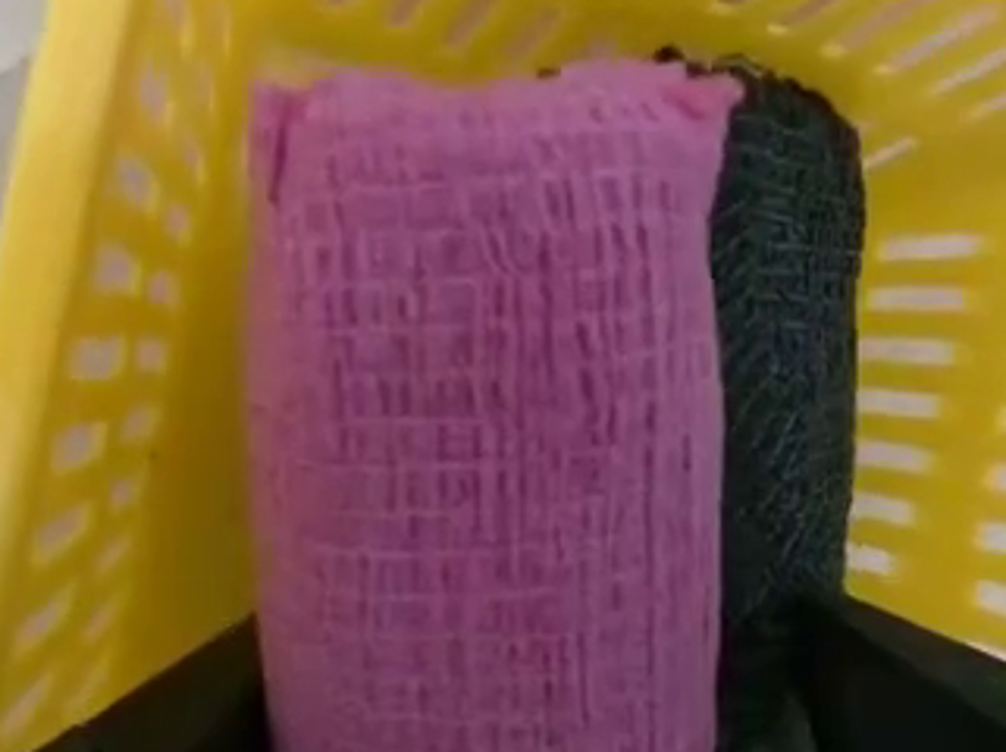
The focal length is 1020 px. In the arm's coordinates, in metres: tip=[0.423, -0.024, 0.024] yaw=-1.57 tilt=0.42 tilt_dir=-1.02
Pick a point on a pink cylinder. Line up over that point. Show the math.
Pink cylinder: at (477, 443)
Where the gripper would land: (563, 630)
Offset right in the image ≈ -0.022 m
Offset up in the image ≈ 0.025 m
Image right, in the arm's axes = (cos(yaw), sin(yaw)) = (cos(-1.57), sin(-1.57)) = (0.001, -1.000)
Image up, in the arm's axes = (-sin(yaw), cos(yaw)) = (1.000, 0.001)
Move = offset right · image right + offset up · image up = -0.022 · (0.001, -1.000) + 0.025 · (1.000, 0.001) = (0.025, 0.022) m
Goal = tip + move = (0.423, -0.024) + (0.025, 0.022) = (0.448, -0.002) m
Length of the move = √(0.025² + 0.022²) = 0.033 m
Lined up before the move (within 0.02 m)? 0.033 ≥ 0.02, so no
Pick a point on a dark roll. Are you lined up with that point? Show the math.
Dark roll: at (775, 665)
Where the gripper would land: (563, 630)
Offset right in the image ≈ 0.015 m
Offset up in the image ≈ 0.000 m
Image right, in the arm's axes = (cos(yaw), sin(yaw)) = (cos(-1.57), sin(-1.57)) = (0.001, -1.000)
Image up, in the arm's axes = (-sin(yaw), cos(yaw)) = (1.000, 0.001)
Move = offset right · image right + offset up · image up = 0.015 · (0.001, -1.000) + 0.000 · (1.000, 0.001) = (0.000, -0.015) m
Goal = tip + move = (0.423, -0.024) + (0.000, -0.015) = (0.423, -0.039) m
Length of the move = √(0.000² + (-0.015)²) = 0.015 m
Lined up (within 0.02 m)? 0.015 < 0.02, so yes
